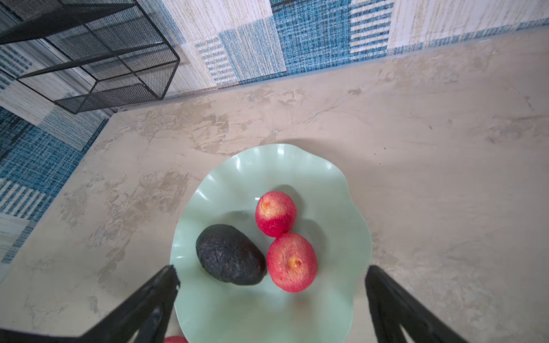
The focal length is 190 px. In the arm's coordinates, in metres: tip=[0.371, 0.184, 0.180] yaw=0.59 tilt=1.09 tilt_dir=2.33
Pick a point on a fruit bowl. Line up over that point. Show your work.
Fruit bowl: pixel (224, 312)
Going straight down, the gripper lands at: (312, 295)
Gap right in the picture ≈ -0.097 m
Gap up in the picture ≈ -0.013 m
Picture right, in the arm's axes = (cos(yaw), sin(yaw)) = (cos(0.59), sin(0.59)) = (0.831, 0.556)
Picture up, in the arm's axes = (-sin(yaw), cos(yaw)) = (-0.556, 0.831)
Move = gap right · picture right + gap up · picture up = -0.097 · (0.831, 0.556) + (-0.013) · (-0.556, 0.831) = (-0.073, -0.065) m
Goal = tip + move = (0.371, 0.184) + (-0.073, -0.065) = (0.298, 0.119) m
Length of the move = √((-0.073)² + (-0.065)²) = 0.098 m
Lined up already (within 0.02 m)? 0.098 ≥ 0.02, so no
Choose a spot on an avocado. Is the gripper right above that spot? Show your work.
Avocado: pixel (231, 259)
Going straight down, the gripper lands at: (312, 295)
Gap right in the picture ≈ -0.081 m
Gap up in the picture ≈ 0.033 m
Picture right, in the arm's axes = (cos(yaw), sin(yaw)) = (cos(0.59), sin(0.59)) = (0.831, 0.556)
Picture up, in the arm's axes = (-sin(yaw), cos(yaw)) = (-0.556, 0.831)
Move = gap right · picture right + gap up · picture up = -0.081 · (0.831, 0.556) + 0.033 · (-0.556, 0.831) = (-0.086, -0.018) m
Goal = tip + move = (0.371, 0.184) + (-0.086, -0.018) = (0.285, 0.166) m
Length of the move = √((-0.086)² + (-0.018)²) = 0.088 m
Lined up (within 0.02 m)? 0.088 ≥ 0.02, so no
